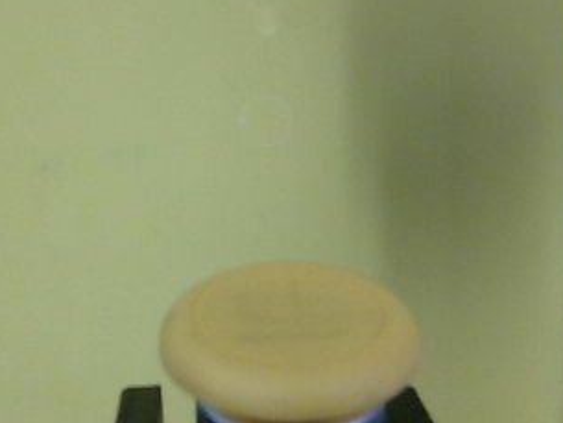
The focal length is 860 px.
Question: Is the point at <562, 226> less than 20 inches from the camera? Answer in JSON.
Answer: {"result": true}

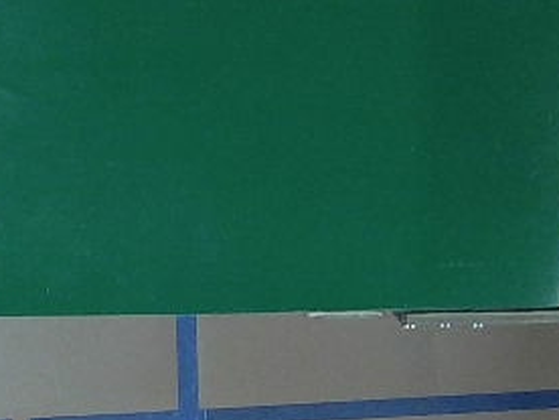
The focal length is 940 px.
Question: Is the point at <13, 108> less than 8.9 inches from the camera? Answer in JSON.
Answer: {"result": false}

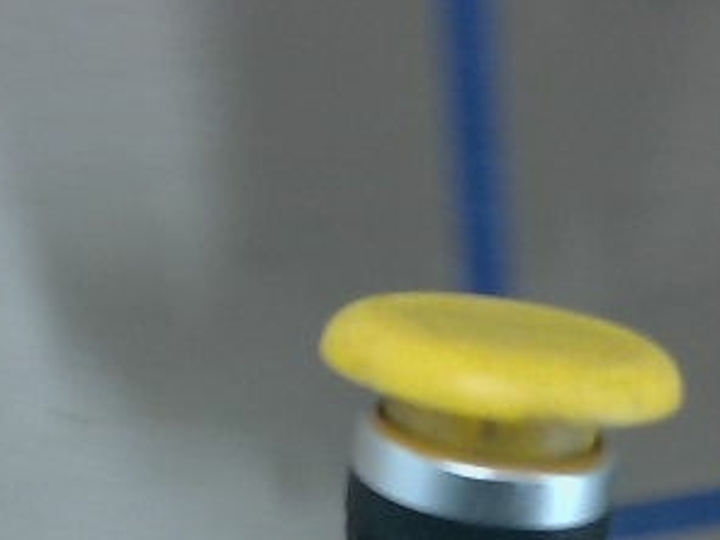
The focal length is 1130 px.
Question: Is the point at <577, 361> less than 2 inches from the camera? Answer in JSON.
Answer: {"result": false}

